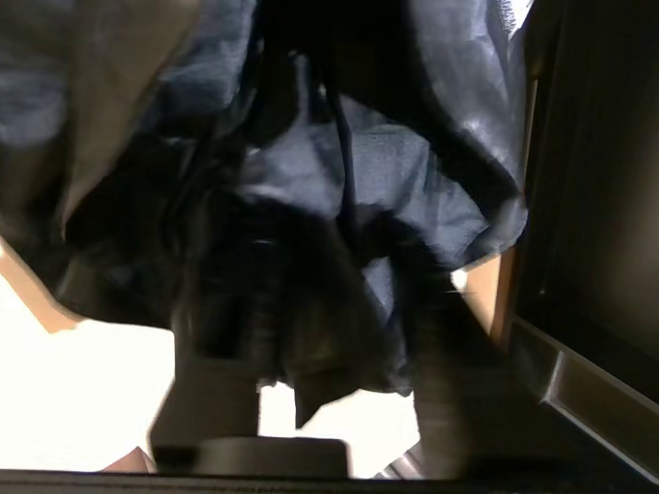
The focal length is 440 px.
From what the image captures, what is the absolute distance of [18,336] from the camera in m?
0.266

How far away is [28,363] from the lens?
0.278 meters

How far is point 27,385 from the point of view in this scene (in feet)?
0.939

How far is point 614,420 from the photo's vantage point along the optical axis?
55.6cm

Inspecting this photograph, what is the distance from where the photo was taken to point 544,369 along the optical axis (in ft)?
1.905

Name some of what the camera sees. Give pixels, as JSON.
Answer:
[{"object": "umbrella", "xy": [329, 171]}]
